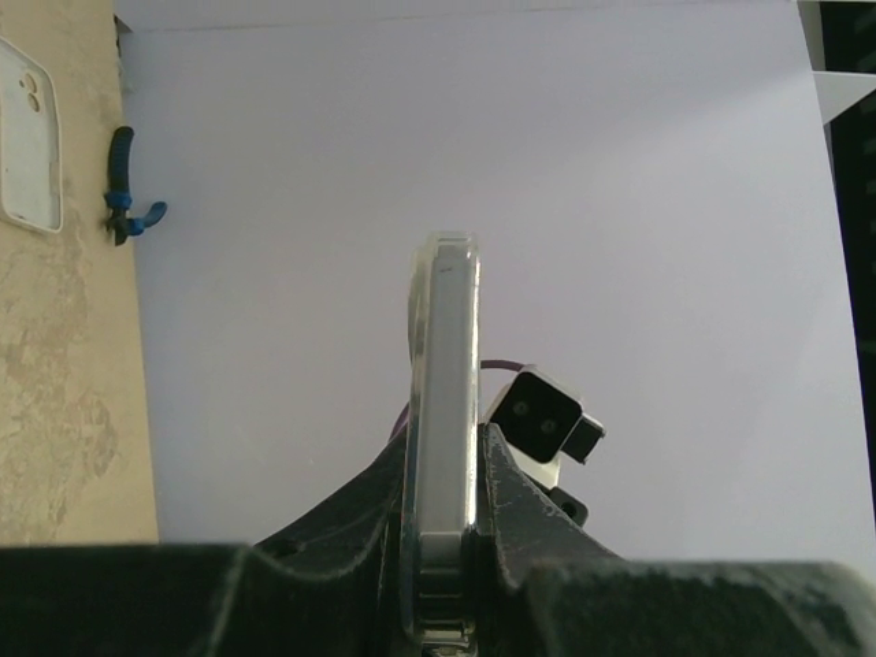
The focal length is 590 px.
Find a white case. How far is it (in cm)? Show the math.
Location: (22, 130)
Edges: (16, 49), (29, 228)
Apparent size = sqrt((29 - 16)^2 + (228 - 49)^2) = 179 px
True size: about 15.4 cm
Depth = focal length * true size / apparent size = 590 * 15.4 / 179 = 50.8 cm
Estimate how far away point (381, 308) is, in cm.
77.2
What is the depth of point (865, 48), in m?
2.235
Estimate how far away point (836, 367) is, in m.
0.823
